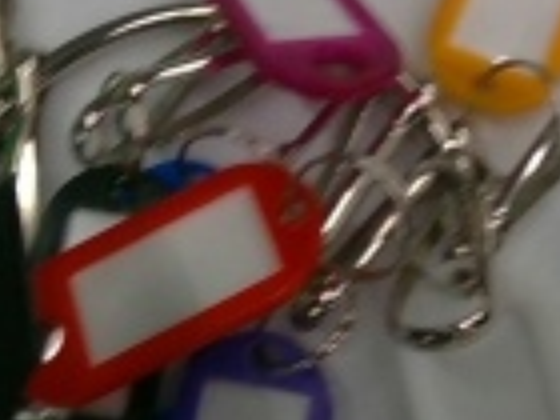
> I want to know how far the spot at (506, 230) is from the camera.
5.0 inches.
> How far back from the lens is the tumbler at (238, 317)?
Not in the image.
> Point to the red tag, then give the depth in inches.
(178, 278), 4.6 inches
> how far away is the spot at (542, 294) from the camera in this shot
4.9 inches.
